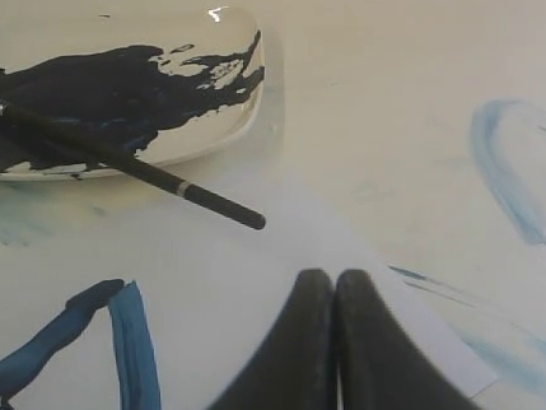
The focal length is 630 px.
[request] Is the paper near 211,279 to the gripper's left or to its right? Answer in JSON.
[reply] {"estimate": "left"}
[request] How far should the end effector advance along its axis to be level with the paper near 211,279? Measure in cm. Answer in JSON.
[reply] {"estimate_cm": 18.1}
